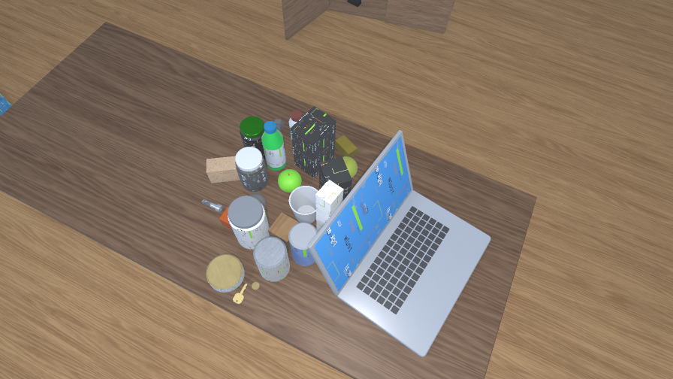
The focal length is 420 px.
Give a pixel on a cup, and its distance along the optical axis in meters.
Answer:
[303, 204], 1.095 meters

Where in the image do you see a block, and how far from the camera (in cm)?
[282, 228], 101.0 cm

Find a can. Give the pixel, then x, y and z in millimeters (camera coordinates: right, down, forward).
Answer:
(300, 243), at (-78, 118, 924)

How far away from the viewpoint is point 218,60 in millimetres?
2469

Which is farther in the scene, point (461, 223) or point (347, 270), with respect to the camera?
point (461, 223)

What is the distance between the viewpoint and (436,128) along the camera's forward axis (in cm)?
227.8

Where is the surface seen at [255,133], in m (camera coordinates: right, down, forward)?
(-0.203, -0.141, 1.058)

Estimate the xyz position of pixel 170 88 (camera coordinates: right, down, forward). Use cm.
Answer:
(-50.5, -30.8, 128.1)

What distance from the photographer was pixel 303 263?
1005 millimetres

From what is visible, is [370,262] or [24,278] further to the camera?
[24,278]

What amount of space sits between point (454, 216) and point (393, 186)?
192 mm

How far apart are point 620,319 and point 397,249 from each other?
4.556ft

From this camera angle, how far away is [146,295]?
180.5 cm

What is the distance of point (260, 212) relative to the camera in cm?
93.8

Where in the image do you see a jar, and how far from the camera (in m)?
[251, 168], 1.019 m

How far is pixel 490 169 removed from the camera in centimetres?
216.2

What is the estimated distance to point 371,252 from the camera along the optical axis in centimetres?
103.5

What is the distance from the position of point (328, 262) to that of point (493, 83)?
196.1 centimetres

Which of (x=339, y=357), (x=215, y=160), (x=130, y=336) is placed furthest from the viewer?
(x=130, y=336)

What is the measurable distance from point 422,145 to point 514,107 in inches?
23.96

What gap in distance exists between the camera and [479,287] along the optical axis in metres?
1.01
